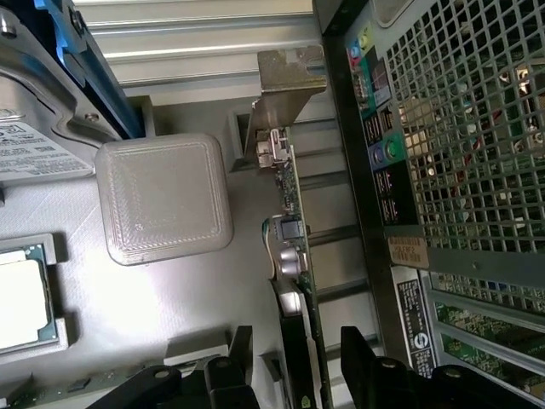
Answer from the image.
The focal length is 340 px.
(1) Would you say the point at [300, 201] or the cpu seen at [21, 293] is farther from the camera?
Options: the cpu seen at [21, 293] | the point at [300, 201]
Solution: the cpu seen at [21, 293]
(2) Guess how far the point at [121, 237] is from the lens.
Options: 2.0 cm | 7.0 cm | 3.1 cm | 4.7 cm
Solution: 7.0 cm
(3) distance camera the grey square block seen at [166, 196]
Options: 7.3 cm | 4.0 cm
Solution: 7.3 cm
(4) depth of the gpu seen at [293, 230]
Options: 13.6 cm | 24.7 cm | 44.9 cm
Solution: 13.6 cm
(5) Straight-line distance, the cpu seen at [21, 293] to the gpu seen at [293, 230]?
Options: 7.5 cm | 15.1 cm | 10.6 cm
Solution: 15.1 cm
